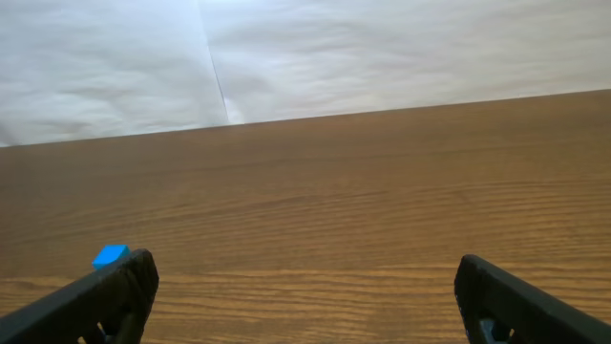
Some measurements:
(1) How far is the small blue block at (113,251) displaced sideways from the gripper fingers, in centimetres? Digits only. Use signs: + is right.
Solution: -21.2
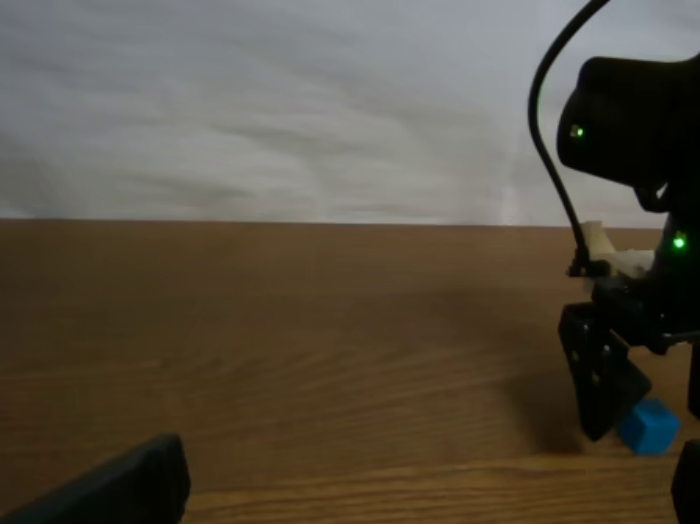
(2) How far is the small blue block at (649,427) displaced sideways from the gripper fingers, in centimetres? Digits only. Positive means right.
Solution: 13.8
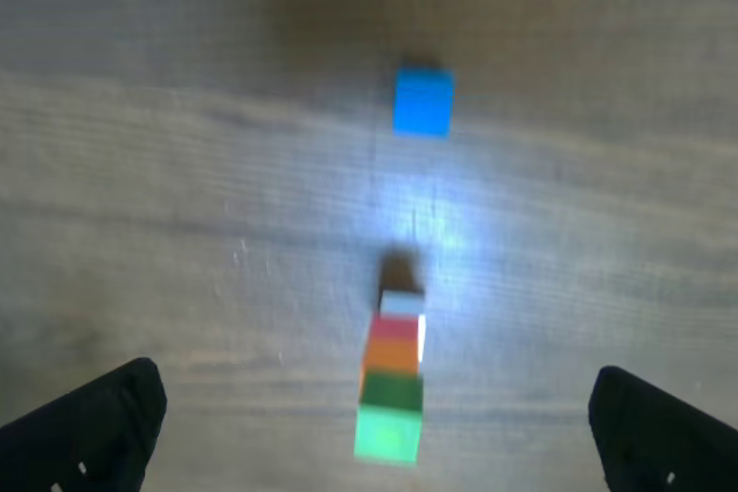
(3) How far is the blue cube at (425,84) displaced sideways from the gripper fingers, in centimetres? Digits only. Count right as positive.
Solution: 2.0
